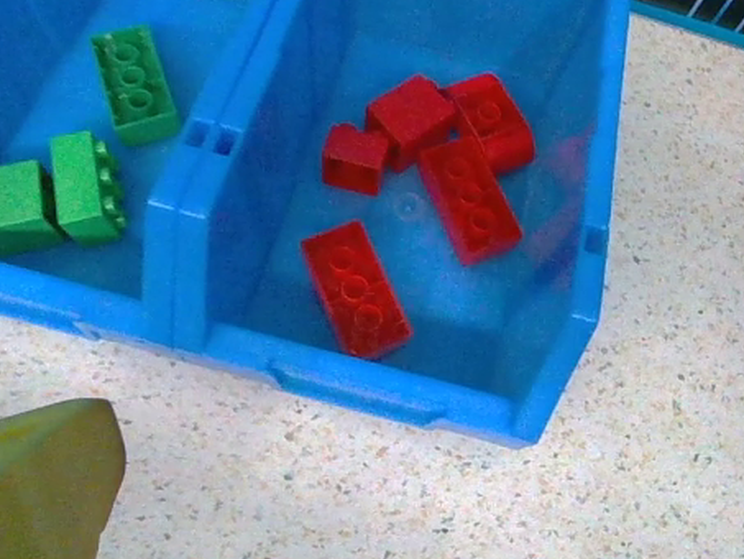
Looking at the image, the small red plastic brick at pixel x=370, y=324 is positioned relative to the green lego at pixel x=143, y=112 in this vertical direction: down.
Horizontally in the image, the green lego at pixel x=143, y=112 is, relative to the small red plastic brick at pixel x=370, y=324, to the left.
